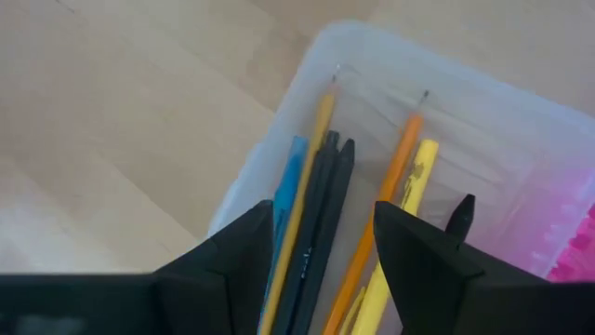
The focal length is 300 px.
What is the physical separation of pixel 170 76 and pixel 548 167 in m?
0.221

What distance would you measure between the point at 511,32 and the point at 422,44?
0.043 m

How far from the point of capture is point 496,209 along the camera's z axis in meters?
0.154

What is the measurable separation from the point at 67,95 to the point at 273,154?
0.158 m

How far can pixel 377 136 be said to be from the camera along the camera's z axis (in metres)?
0.167

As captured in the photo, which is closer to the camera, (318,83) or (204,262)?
(204,262)

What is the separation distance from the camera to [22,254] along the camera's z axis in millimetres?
217

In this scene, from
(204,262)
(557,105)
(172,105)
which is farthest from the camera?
(172,105)

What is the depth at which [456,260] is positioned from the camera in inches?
2.50

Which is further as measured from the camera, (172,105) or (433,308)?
(172,105)

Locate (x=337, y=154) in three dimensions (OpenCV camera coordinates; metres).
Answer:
(0.022, -0.008, 0.168)

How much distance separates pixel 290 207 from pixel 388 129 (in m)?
0.069

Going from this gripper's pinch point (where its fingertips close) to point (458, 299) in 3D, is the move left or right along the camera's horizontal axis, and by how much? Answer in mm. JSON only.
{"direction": "right", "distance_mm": 21}

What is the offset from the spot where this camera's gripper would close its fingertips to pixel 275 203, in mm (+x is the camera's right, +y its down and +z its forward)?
(-23, 1, 61)

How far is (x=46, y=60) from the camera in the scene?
21.5 centimetres

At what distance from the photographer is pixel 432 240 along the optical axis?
7.3cm

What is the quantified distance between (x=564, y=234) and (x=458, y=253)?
0.127 m

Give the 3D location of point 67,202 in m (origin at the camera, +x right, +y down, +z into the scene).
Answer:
(-0.163, 0.024, 0.210)

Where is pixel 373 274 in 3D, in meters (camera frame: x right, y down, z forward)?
(0.040, 0.056, 0.160)

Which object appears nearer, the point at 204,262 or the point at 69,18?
the point at 204,262

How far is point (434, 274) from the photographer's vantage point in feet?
0.221

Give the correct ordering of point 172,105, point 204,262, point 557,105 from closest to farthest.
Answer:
point 204,262
point 557,105
point 172,105

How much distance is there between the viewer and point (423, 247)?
71mm

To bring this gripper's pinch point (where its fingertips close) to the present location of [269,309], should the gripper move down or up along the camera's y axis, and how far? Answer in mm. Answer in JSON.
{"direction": "down", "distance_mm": 61}

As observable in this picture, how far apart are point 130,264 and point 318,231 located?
0.425 ft

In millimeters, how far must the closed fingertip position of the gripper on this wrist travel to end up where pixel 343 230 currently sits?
64

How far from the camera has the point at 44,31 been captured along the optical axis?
21.6cm
